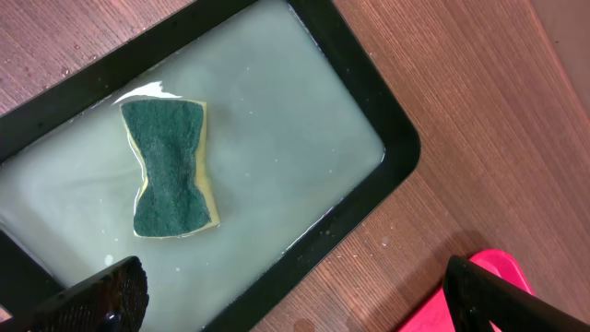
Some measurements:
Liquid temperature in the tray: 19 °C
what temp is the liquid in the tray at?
19 °C
How far are you from the dark tray @ (396, 138)? Measure from the fingertips. [cm] Reply in plain English.
About 18.9 cm straight-line.
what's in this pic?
A green and yellow sponge sits in a black-rimmed tray of cloudy liquid on a wood-grain surface, with a bright pink object at the lower right.
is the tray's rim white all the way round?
No, the rim is black.
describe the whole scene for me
A wrist camera looks down at a wood-grain surface holding a black-rimmed tray with cloudy liquid in it. A sponge with a dark green top and yellowish sides lies in the liquid, and a few droplets are on the surface outside. Dark gripper fingers show at the bottom edge, with a bright pink object by the right one.
